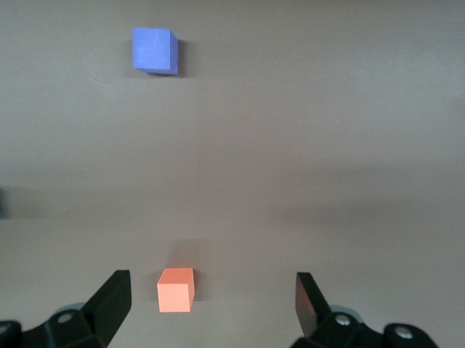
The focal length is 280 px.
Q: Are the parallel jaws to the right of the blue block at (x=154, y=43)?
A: yes
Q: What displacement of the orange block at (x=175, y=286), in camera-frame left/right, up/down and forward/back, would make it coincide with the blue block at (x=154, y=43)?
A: left: 12 mm / up: 424 mm / back: 102 mm
